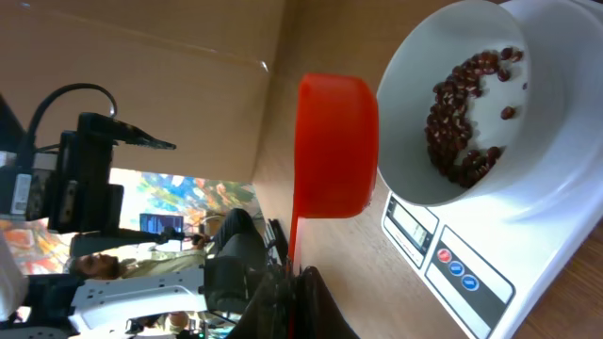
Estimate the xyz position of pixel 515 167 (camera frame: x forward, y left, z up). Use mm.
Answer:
(153, -110, 1)

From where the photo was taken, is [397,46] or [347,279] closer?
[397,46]

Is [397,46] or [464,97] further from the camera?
[397,46]

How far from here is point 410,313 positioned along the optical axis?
0.30 meters

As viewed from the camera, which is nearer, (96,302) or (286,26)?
(96,302)

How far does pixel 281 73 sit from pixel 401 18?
535 mm

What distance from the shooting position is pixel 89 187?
298 mm

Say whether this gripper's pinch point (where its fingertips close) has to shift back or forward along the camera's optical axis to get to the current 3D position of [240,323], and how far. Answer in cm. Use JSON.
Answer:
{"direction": "back", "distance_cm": 3.5}

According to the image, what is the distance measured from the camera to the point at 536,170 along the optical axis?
0.17 meters

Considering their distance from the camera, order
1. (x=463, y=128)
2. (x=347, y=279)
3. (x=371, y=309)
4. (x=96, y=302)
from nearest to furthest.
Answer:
(x=463, y=128) < (x=371, y=309) < (x=347, y=279) < (x=96, y=302)

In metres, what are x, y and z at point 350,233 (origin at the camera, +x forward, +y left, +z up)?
(0.422, -0.071, -0.088)

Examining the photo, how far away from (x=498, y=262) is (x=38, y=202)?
359 millimetres

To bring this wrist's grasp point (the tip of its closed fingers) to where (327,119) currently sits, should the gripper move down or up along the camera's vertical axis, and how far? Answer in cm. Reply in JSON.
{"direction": "up", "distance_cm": 5.0}

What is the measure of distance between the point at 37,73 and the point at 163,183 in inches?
77.19

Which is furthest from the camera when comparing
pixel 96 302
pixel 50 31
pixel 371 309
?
pixel 50 31

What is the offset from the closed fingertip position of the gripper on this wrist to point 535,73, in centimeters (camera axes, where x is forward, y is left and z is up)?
(4.0, -10.6, 7.7)

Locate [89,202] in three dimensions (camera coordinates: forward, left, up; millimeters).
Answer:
(297, 205, -33)

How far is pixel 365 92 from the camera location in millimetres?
102

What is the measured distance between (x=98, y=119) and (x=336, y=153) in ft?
1.00

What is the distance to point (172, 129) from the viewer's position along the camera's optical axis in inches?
37.65

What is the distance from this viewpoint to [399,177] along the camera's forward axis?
0.725 feet

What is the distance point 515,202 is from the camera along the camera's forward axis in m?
0.18

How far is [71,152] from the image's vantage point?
11.50 inches

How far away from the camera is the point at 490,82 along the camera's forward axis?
19.6 centimetres

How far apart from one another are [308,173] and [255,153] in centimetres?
98.0

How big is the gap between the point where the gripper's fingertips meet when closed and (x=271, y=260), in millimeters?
570

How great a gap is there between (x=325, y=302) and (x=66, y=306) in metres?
0.56
